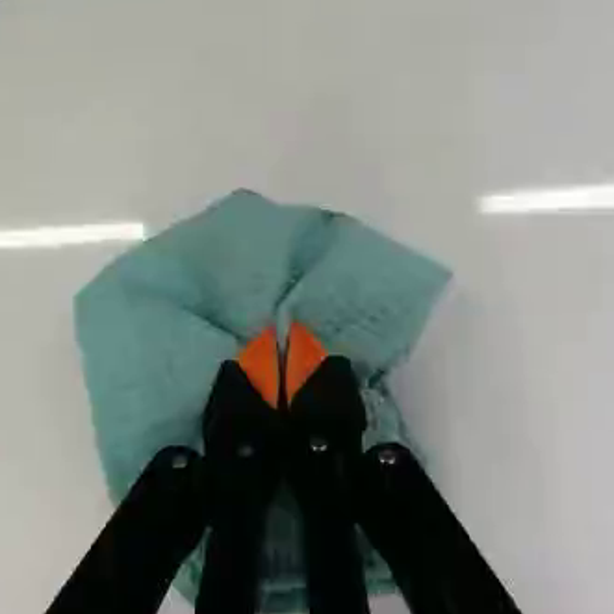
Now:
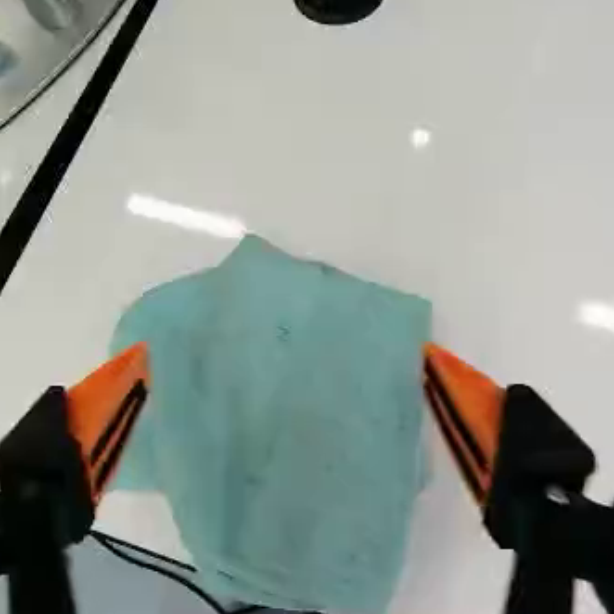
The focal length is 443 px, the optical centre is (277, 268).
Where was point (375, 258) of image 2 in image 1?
[43, 273]
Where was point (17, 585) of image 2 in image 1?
on the gripper
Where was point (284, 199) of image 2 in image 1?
out of view
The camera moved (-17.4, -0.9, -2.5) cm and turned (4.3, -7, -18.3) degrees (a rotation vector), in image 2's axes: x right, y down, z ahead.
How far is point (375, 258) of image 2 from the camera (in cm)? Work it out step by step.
Match in image 1: (43, 273)
Lens distortion: small
Corrected for the turn = (43, 273) rotated by (-4.3, 7, 18.3) degrees = (112, 243)
Disparity in x = 112 - 375 = -263 px
Pixels from centre = 112 - 277 = -165 px
Depth = (focal length * move right - pixels from centre * move ahead) / disparity = (443 * (-17.4) - (-165) * (-2.5)) / (-263) = (-7708.2 - 412.5) / (-263) = -8120.7 / (-263) = 30.9 cm
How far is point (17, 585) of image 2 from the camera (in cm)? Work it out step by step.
Match in image 1: it moves with the camera, so can't triangulate
Depth by eye ~ 9.2 cm
